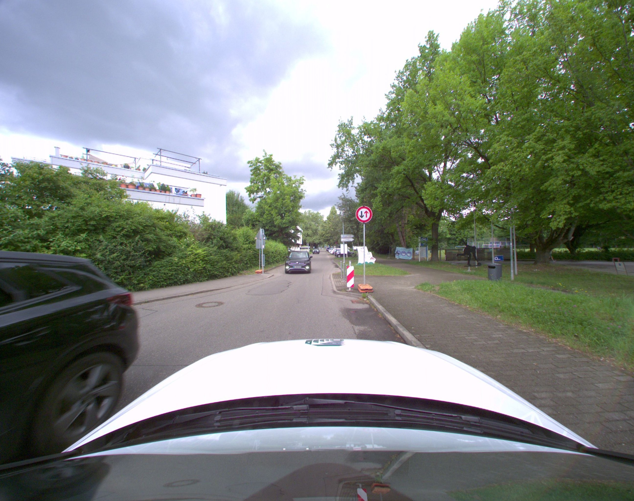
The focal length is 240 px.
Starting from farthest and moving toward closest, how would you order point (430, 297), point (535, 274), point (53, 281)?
point (535, 274), point (430, 297), point (53, 281)

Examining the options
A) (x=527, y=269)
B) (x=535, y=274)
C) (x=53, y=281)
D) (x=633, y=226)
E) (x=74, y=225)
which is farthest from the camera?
(x=527, y=269)

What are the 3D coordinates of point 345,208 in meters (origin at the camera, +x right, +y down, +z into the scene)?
(2.52, -4.20, 24.72)

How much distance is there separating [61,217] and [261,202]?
25.4 meters

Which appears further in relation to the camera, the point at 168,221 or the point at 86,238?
the point at 168,221

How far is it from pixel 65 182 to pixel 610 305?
47.8 feet

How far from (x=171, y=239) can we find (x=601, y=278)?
69.0ft

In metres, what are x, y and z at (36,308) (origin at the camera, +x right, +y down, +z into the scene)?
(-2.02, 0.41, 1.68)

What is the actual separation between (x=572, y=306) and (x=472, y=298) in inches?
68.2

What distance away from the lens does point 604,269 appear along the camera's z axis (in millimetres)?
16322

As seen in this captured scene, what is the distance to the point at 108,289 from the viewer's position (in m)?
2.28

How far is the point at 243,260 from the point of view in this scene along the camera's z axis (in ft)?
51.5

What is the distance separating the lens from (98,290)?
2174 millimetres

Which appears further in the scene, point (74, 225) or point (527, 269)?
point (527, 269)

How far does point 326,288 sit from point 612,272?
16915 mm

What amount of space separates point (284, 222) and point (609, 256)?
123 feet

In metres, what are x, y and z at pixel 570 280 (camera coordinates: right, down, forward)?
(12.70, 1.58, 12.08)

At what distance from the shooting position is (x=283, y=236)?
31.8 m

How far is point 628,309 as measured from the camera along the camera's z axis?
3.89 meters

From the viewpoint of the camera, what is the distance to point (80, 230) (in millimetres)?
7545

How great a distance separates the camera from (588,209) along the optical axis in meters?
10.2

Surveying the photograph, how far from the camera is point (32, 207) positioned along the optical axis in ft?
23.8

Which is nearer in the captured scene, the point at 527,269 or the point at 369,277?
the point at 369,277
